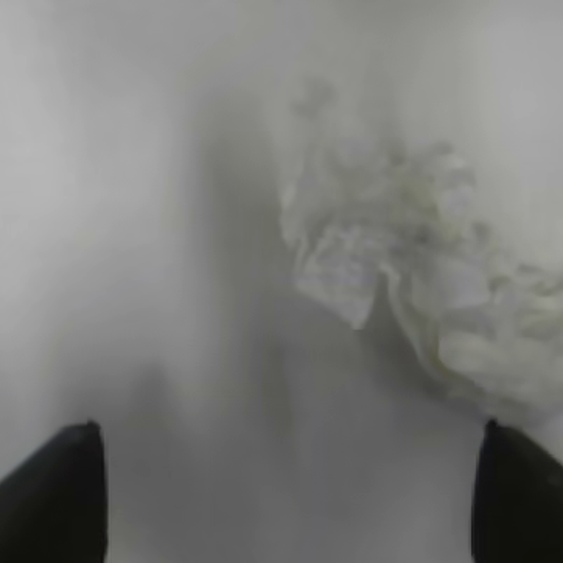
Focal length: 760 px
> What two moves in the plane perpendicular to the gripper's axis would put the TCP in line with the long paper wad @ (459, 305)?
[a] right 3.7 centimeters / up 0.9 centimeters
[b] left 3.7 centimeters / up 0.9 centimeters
[a] right 3.7 centimeters / up 0.9 centimeters
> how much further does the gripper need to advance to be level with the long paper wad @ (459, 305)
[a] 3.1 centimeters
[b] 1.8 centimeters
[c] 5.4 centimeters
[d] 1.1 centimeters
[c] 5.4 centimeters
